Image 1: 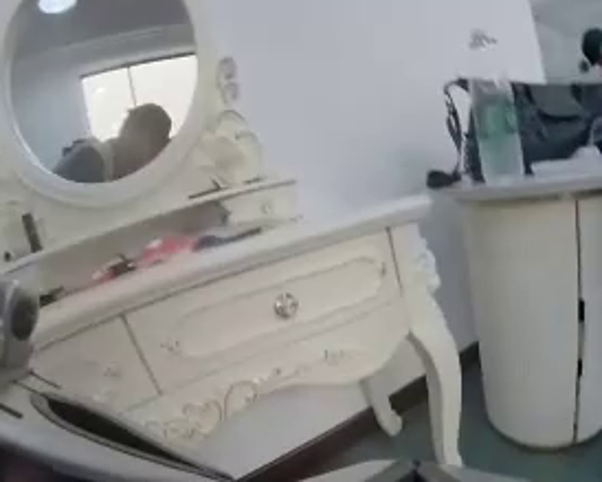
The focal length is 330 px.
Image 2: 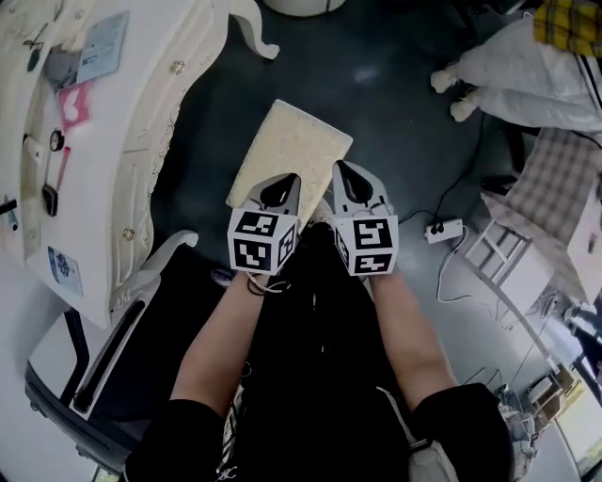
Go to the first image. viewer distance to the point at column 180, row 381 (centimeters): 44.4
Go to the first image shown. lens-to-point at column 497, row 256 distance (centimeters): 66.1
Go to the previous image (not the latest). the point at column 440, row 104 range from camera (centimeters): 106.3
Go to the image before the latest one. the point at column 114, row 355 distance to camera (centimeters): 41.7
